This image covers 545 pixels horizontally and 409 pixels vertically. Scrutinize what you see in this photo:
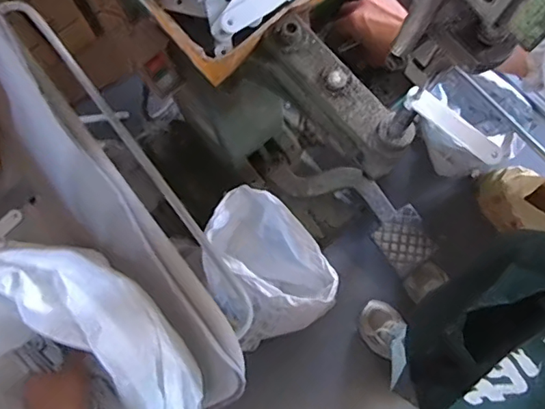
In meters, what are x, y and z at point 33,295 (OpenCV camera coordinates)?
(-0.207, 0.079, 0.450)

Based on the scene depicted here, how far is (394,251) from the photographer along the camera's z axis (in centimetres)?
127.6

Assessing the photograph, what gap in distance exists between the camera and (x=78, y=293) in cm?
45.4

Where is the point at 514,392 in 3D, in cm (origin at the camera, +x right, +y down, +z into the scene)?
(15.5, 12.1, 31.6)

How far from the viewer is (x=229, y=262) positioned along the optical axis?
41.00 inches

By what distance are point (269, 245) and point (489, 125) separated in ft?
2.13

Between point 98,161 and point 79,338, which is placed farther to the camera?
point 98,161

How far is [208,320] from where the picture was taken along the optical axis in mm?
516

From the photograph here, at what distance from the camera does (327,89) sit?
1.577 feet

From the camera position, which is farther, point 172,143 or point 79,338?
point 172,143

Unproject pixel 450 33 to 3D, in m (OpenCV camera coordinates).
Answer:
(0.076, -0.074, 0.213)

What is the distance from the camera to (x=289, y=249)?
1209 millimetres

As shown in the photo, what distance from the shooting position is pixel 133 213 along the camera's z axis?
53.1cm

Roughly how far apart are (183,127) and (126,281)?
2.978ft

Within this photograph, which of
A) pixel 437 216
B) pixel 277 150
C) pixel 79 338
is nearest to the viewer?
pixel 79 338

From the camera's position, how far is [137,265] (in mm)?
554

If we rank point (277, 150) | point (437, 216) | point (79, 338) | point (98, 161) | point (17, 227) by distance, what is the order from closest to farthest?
point (79, 338) < point (98, 161) < point (17, 227) < point (277, 150) < point (437, 216)

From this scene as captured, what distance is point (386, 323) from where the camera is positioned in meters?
1.27

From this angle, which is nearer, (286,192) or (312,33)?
(312,33)

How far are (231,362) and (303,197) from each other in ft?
2.56

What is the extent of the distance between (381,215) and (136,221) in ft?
2.77

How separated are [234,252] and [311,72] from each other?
2.708ft

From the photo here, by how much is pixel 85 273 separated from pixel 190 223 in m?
0.28
